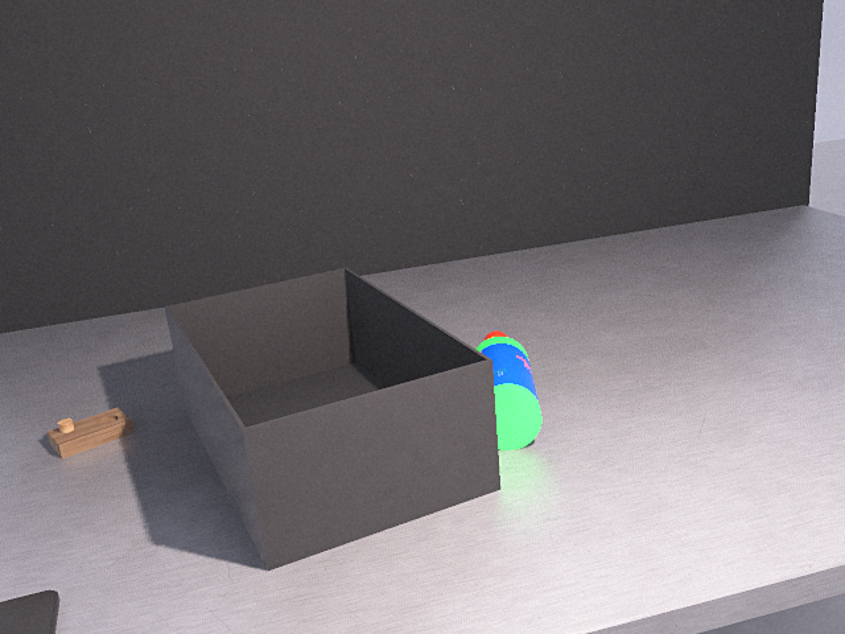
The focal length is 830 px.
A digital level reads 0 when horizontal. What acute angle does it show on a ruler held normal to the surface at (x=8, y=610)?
Approx. 90 degrees
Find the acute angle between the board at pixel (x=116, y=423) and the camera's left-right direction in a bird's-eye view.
Approx. 39 degrees
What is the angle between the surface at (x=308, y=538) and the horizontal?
Approx. 90 degrees
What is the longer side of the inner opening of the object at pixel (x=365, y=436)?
Approx. 13.3 inches
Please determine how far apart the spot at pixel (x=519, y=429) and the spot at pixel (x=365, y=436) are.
Approx. 7.5 inches
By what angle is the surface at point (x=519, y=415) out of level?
Approx. 90 degrees
